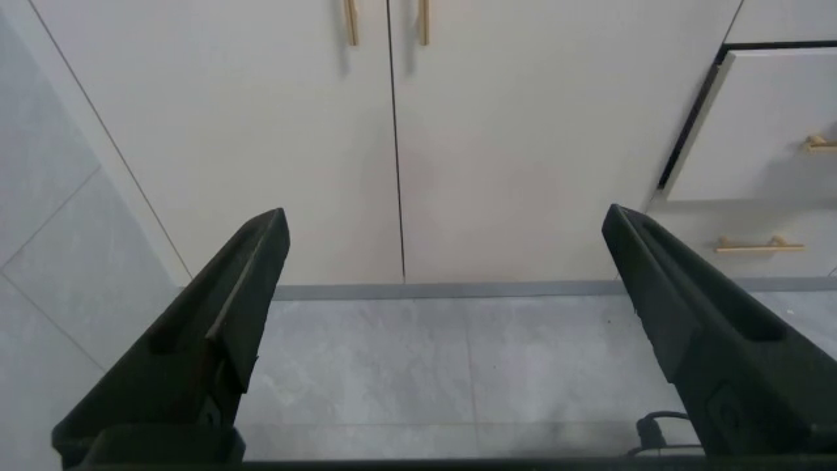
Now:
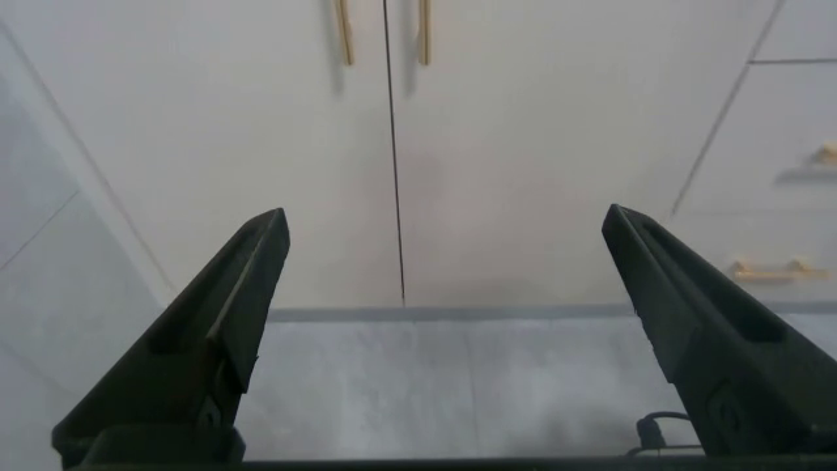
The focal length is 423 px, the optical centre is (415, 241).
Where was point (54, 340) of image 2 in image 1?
[78, 306]
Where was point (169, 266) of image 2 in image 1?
[181, 243]
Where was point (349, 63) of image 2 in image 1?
[354, 45]
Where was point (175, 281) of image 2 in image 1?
[187, 259]
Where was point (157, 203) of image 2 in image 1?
[172, 181]
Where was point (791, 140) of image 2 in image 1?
[765, 119]
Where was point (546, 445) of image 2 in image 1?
[539, 413]
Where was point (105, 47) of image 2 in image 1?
[129, 31]
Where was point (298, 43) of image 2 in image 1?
[307, 27]
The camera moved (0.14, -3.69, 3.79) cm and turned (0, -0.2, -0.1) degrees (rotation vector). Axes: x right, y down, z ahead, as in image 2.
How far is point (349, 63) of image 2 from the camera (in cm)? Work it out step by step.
Match in image 1: (354, 45)
Lens distortion: small
With the camera's turn undone = (354, 45) rotated by (0, 0.2, 0.1) degrees = (356, 45)
Disparity in y = 45 - 63 = -18 px
Pixels from centre = 45 - 241 = -196 px
Depth = (focal length * move down - pixels from centre * move ahead) / disparity = (423 * (-3.69) - (-196) * 3.79) / (-18) = (-1560.87 - (-742.84)) / (-18) = -818.03 / (-18) = 45.4 cm
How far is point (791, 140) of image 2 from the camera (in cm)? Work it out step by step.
Match in image 1: (765, 119)
Lens distortion: too large to triangulate
Estimated depth: about 52.8 cm
